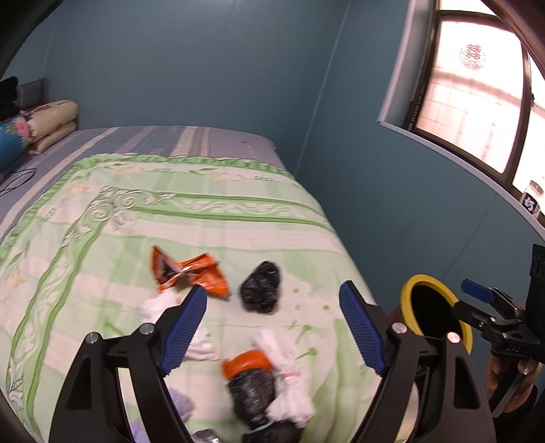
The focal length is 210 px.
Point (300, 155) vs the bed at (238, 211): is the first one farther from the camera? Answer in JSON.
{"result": true}
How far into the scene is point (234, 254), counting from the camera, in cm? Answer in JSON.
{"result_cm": 41.2}
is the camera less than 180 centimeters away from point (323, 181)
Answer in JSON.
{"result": true}
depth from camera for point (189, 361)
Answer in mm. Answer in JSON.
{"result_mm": 224}
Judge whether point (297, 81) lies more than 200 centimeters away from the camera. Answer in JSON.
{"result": false}
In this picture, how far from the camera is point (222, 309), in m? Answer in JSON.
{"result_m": 0.309}
